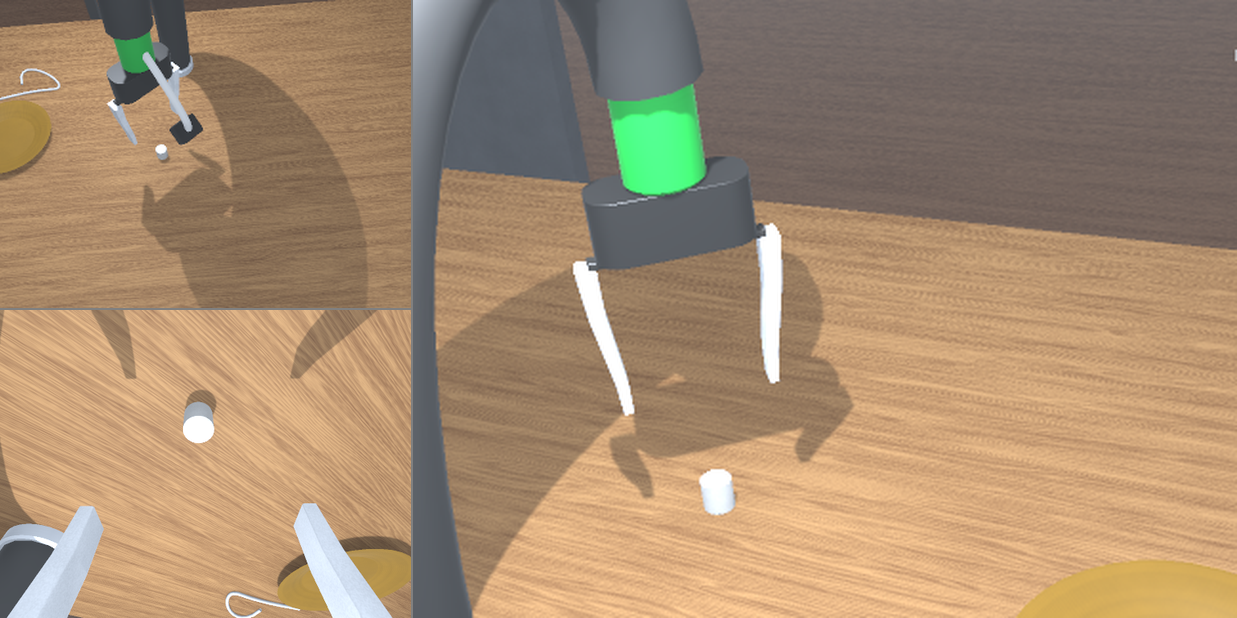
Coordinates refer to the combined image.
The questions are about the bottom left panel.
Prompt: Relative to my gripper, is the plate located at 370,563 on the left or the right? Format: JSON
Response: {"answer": "right"}

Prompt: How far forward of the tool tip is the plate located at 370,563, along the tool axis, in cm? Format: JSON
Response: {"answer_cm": 10.8}

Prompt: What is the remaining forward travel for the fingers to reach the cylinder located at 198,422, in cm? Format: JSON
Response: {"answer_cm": 8.7}

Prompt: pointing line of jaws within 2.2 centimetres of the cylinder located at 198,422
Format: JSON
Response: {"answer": true}

